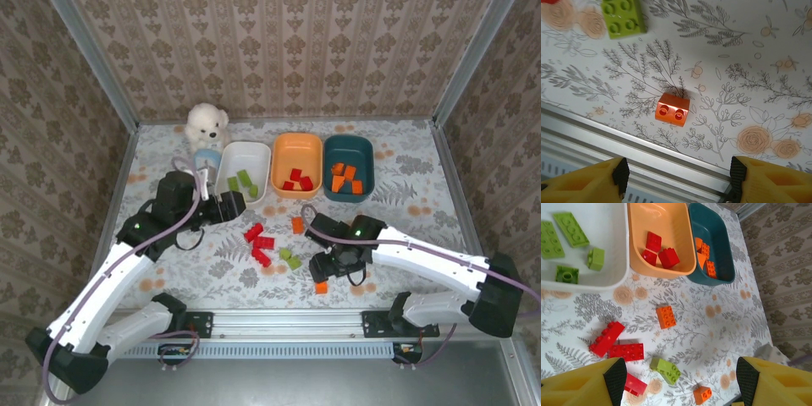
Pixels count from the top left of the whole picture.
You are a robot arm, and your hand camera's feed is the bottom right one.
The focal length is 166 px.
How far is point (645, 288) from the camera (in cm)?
37.8
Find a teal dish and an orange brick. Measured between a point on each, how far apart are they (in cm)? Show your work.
Teal dish: at (723, 258), depth ≈ 53.2 cm
Orange brick: at (666, 317), depth ≈ 36.9 cm
Difference in the image plane ≈ 24.8 cm
Depth difference = 53.2 - 36.9 = 16.3 cm
Distance = √(difference in the image plane² + depth difference²) = √(24.8² + 16.3²) = 29.7 cm
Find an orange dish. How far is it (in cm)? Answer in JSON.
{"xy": [668, 271], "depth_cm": 34.5}
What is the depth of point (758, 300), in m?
0.695
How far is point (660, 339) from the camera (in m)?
0.369
